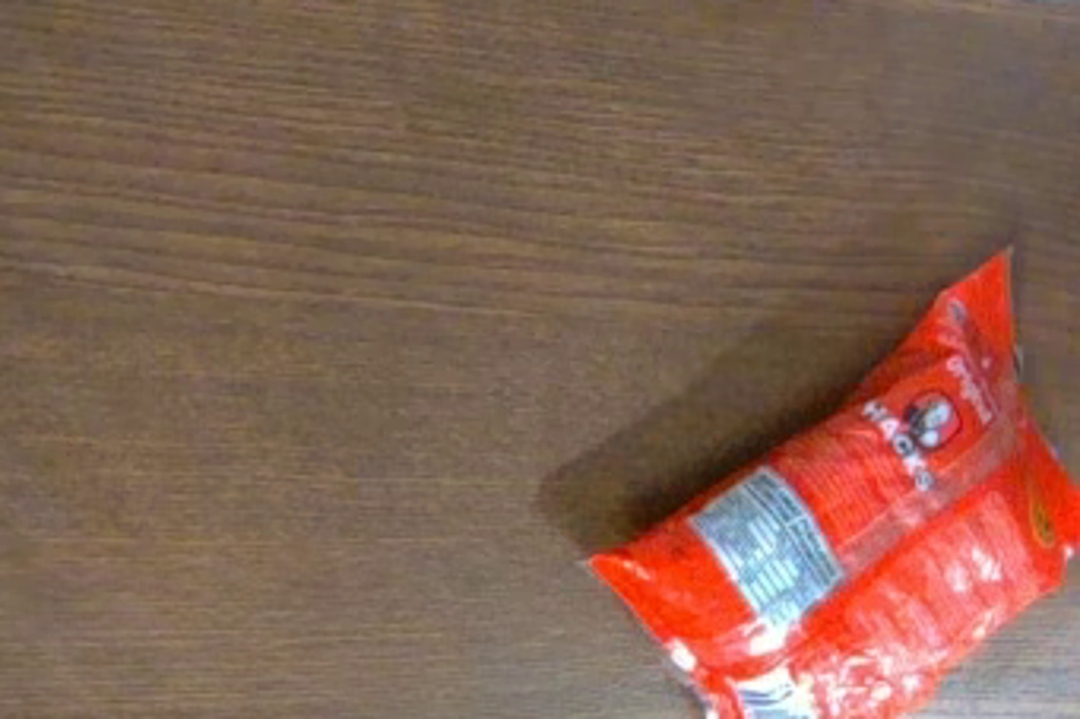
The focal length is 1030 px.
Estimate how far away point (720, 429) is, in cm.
34.1
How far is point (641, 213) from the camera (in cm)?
32.7
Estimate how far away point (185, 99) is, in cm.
29.9
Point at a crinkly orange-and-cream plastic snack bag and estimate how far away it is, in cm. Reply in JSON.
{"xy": [850, 562], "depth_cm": 31.3}
